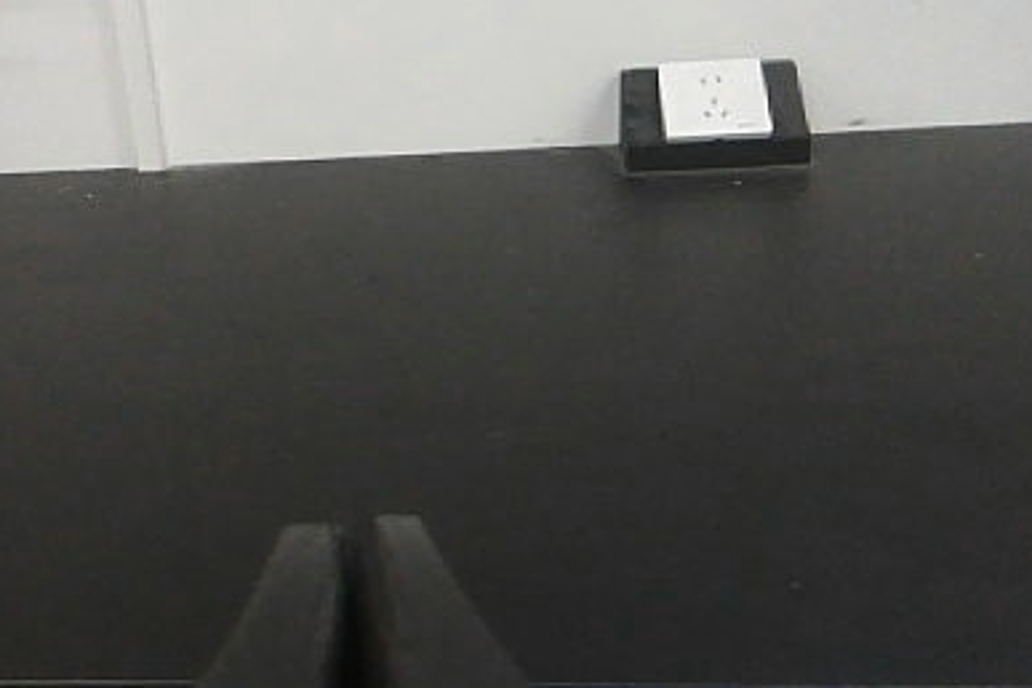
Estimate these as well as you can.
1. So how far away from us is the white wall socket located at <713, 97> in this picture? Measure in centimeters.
About 110.4cm from the camera.
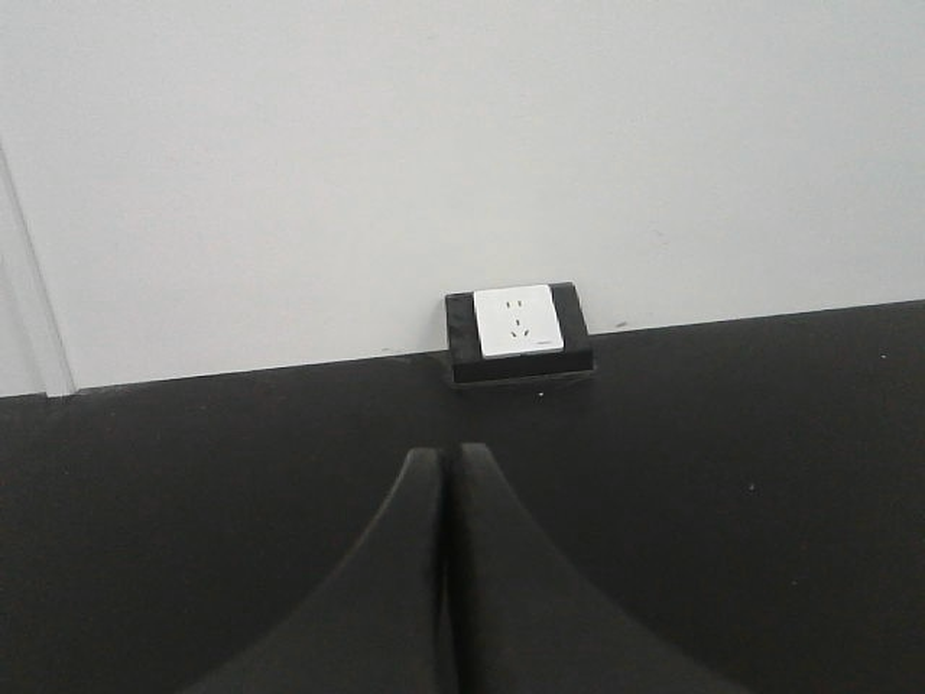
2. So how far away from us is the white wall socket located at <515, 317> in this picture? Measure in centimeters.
About 76.1cm from the camera.
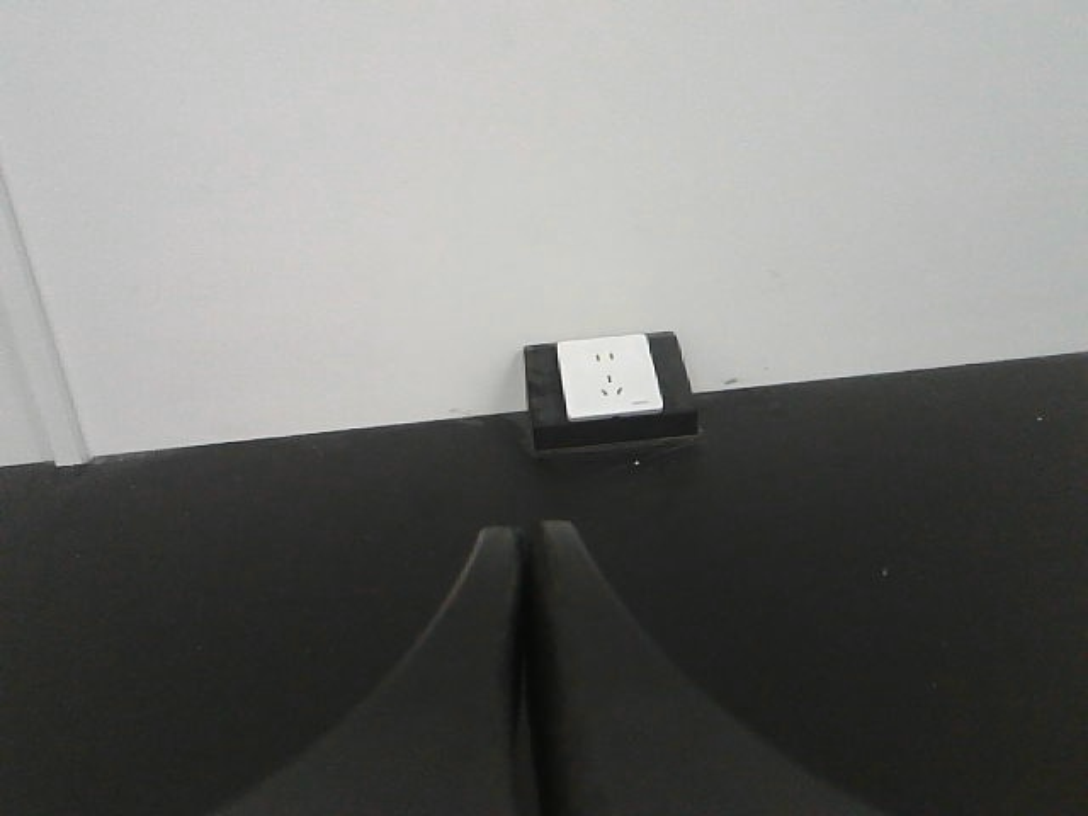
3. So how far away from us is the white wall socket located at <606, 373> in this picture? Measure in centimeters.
About 75.9cm from the camera.
